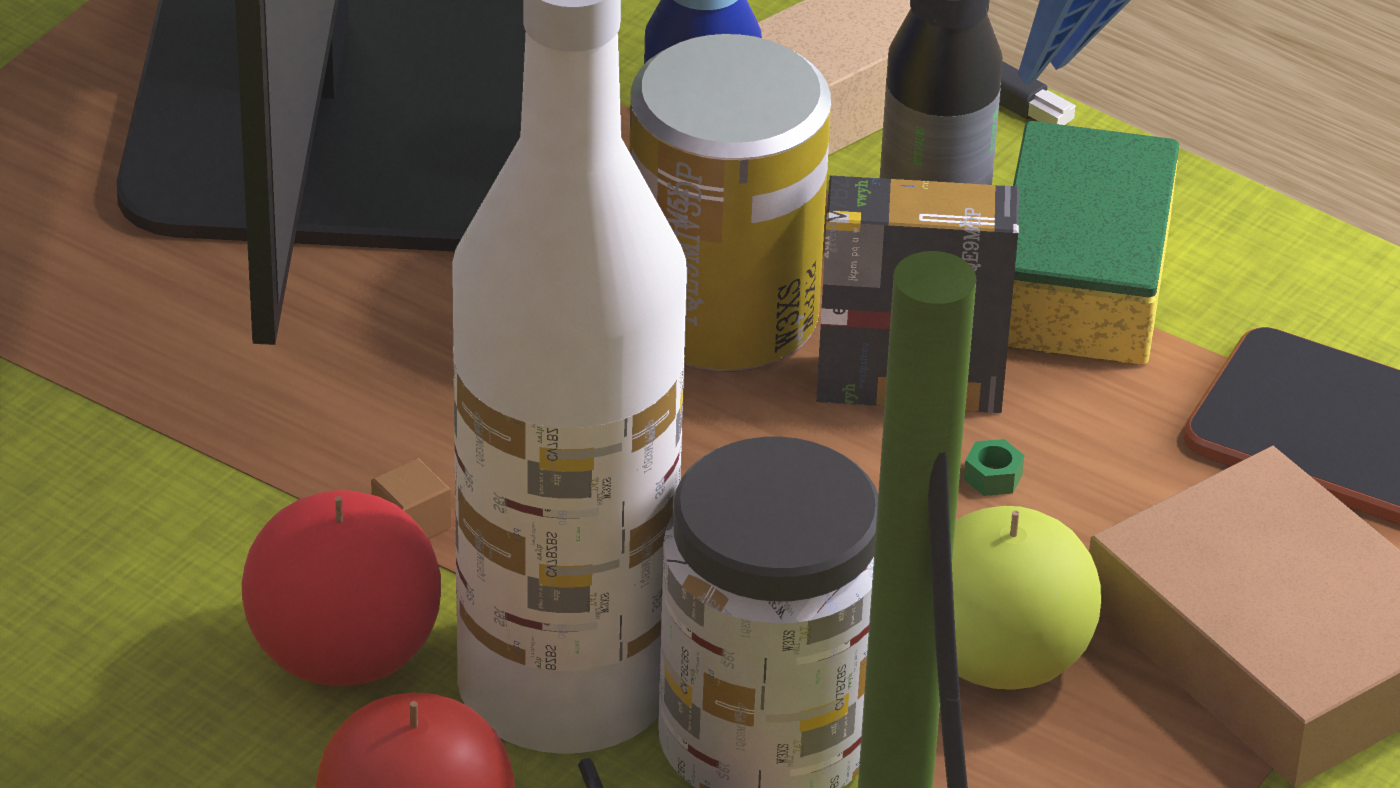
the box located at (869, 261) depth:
167 cm.
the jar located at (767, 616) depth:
149 cm.
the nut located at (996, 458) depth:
168 cm.
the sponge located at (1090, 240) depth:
173 cm.
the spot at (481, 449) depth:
149 cm.
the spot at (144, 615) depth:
162 cm.
